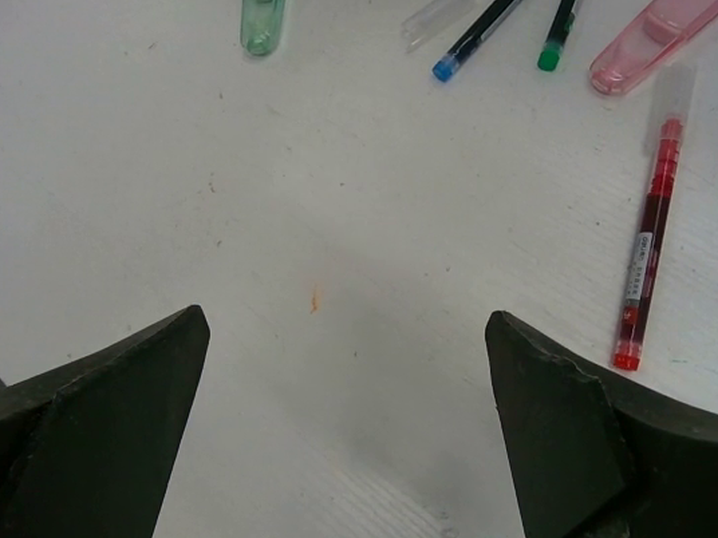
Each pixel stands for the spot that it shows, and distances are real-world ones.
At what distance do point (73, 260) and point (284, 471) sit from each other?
0.17 m

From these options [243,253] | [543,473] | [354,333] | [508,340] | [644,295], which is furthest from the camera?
[243,253]

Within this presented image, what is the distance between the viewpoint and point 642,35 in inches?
9.51

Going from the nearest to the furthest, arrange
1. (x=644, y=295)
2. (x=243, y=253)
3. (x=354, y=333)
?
(x=644, y=295)
(x=354, y=333)
(x=243, y=253)

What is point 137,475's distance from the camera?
10.9 centimetres

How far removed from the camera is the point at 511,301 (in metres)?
0.23

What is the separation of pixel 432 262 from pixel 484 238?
0.087ft

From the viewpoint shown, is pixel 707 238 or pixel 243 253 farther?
pixel 243 253

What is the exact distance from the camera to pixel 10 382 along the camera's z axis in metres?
0.29

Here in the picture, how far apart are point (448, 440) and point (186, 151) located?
209 millimetres

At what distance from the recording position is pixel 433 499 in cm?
22.1

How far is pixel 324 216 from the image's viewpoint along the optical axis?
0.874 ft

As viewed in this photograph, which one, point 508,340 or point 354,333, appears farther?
point 354,333

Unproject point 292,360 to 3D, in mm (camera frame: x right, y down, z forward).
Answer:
(-32, 44, 252)

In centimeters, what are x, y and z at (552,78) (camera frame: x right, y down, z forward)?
(9.5, -9.4, 25.4)

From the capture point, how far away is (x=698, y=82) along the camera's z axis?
23.5 centimetres

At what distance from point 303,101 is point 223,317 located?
0.409 ft

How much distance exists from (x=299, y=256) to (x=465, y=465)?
12.4 cm

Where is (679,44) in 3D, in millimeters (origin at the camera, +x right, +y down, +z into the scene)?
(149, -104, 237)

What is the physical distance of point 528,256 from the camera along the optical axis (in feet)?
0.77

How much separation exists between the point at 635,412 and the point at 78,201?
31.7 cm

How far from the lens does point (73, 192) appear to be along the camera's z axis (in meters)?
0.31

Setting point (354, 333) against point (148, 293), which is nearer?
point (354, 333)
